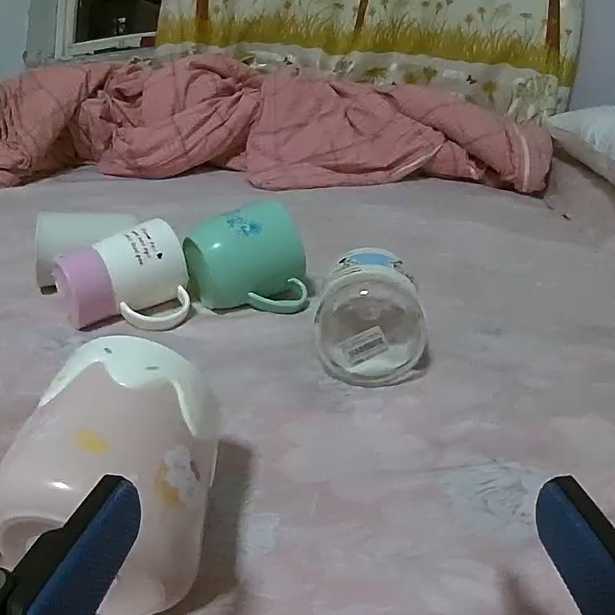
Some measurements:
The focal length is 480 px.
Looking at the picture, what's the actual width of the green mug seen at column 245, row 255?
approx. 4.2 inches

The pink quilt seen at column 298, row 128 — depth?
approx. 40.1 inches

